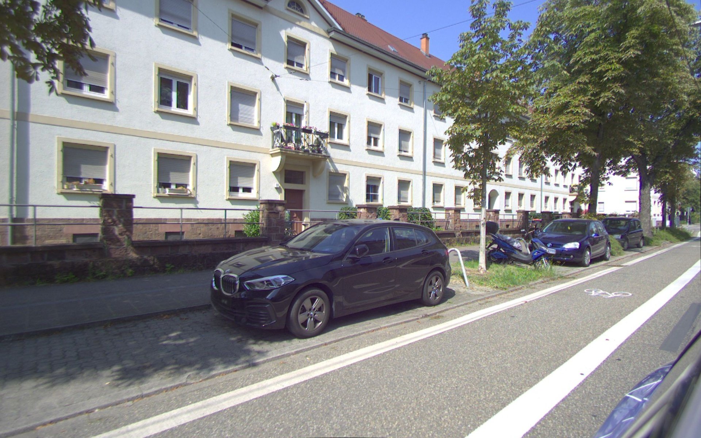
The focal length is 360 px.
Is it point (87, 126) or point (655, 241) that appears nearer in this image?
point (87, 126)

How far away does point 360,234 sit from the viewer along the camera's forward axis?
533 cm

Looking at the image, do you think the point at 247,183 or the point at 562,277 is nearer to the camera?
the point at 562,277

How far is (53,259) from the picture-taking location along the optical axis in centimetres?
665

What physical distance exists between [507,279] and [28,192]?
44.9 ft

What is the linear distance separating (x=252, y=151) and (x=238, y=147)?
2.14 ft

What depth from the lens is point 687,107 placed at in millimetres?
20956

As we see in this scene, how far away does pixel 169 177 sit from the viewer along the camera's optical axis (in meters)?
13.7

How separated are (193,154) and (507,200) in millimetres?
26889

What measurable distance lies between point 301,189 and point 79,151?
8.82 metres

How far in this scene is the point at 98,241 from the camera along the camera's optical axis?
23.2 ft

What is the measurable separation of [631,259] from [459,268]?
8.79 m

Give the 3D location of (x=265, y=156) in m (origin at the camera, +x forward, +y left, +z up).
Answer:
(16.16, 3.56, 2.52)

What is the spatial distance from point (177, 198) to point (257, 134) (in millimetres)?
4302

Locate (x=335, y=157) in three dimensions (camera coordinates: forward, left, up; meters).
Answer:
(18.82, 0.53, 2.88)

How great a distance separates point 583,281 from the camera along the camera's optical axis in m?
8.55

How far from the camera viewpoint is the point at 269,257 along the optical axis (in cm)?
490

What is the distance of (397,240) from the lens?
579cm

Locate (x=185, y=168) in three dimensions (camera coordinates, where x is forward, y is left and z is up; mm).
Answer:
(14051, 6226, 1725)

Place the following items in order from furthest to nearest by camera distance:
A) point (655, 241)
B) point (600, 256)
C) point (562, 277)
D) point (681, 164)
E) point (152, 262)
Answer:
point (681, 164) > point (655, 241) > point (600, 256) > point (562, 277) > point (152, 262)

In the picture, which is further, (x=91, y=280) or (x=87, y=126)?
(x=87, y=126)

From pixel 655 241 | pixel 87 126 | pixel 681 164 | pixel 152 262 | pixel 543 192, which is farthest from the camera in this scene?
pixel 543 192

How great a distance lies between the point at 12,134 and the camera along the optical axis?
1060 centimetres
